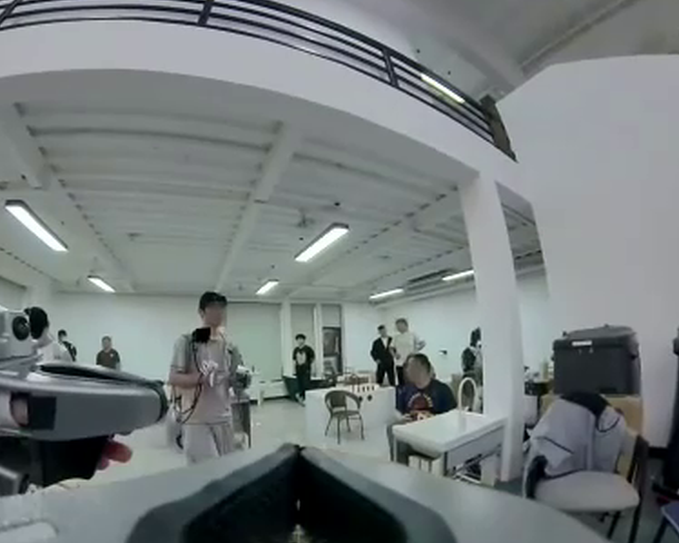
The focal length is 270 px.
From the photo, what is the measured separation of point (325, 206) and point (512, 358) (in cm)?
223.2

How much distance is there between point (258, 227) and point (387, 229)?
5.417 feet

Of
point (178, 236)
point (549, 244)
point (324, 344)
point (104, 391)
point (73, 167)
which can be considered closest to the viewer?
point (104, 391)

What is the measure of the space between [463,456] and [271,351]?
423.8 centimetres

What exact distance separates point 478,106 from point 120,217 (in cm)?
419.4

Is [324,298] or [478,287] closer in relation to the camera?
[478,287]

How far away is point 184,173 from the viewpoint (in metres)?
2.075

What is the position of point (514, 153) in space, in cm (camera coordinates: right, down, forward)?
(189.2, -129.7, 271.5)

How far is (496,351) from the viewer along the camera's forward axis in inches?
72.76

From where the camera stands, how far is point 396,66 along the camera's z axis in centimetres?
225.9

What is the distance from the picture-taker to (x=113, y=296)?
14.342 feet

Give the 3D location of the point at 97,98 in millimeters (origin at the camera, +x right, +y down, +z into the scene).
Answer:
(-1219, -979, 1020)

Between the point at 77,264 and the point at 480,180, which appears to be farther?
the point at 77,264

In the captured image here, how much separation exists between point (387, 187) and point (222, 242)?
2223 mm

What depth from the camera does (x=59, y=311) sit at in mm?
3740

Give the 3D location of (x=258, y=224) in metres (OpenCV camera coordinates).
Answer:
(-0.943, -0.577, 3.161)

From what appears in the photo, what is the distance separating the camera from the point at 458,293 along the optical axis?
209.49 inches

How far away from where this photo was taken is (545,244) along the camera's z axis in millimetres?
2404

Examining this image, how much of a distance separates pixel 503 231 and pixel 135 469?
413.8 centimetres

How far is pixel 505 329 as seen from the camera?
1824 mm

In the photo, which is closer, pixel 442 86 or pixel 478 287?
pixel 478 287

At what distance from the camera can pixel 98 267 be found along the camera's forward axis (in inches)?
141.26

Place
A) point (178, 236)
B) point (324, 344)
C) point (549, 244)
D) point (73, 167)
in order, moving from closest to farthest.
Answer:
point (73, 167), point (549, 244), point (178, 236), point (324, 344)
